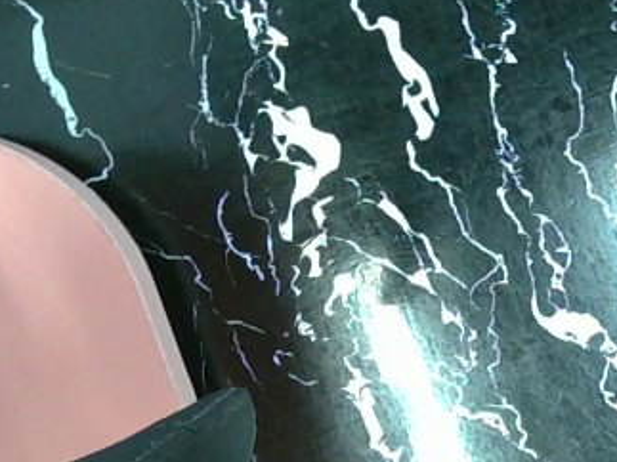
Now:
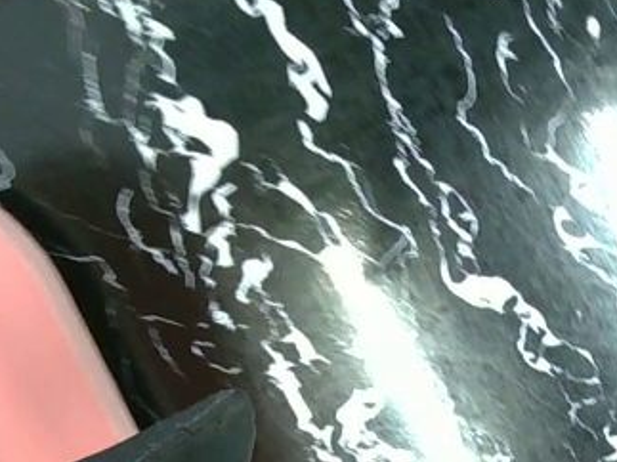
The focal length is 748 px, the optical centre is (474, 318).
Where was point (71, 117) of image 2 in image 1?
[180, 116]
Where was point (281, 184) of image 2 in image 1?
[380, 201]
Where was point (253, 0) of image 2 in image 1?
[374, 18]
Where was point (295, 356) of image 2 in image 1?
[374, 373]
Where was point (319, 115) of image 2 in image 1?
[426, 136]
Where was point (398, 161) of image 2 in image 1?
[499, 188]
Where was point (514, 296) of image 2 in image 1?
[601, 334]
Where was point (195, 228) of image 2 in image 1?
[289, 236]
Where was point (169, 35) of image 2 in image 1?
[283, 42]
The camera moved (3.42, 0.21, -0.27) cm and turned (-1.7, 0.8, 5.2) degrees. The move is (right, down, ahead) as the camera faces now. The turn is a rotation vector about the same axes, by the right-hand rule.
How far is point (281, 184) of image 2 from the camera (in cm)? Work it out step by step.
In image 1: (380, 201)
Lens distortion: small
With the camera's turn undone = (380, 201) rotated by (1.7, -0.8, -5.2) degrees = (358, 187)
Disparity in x = 358 - 281 = 77 px
Pixels from centre = 358 - 474 = -116 px
Depth = (focal length · move right - pixels from centre · move ahead) / disparity = (748 · 3.42 - (-116) · (-0.27)) / 77 = (2558.16 - 31.32) / 77 = 2526.84 / 77 = 32.8 cm
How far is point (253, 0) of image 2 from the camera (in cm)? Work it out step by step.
In image 1: (374, 18)
Lens distortion: small
With the camera's turn undone = (374, 18) rotated by (1.7, -0.8, -5.2) degrees = (334, 2)
Disparity in x = 334 - 253 = 81 px
Pixels from centre = 334 - 474 = -140 px
Depth = (focal length · move right - pixels from centre · move ahead) / disparity = (748 · 3.42 - (-140) · (-0.27)) / 81 = (2558.16 - 37.8) / 81 = 2520.36 / 81 = 31.1 cm
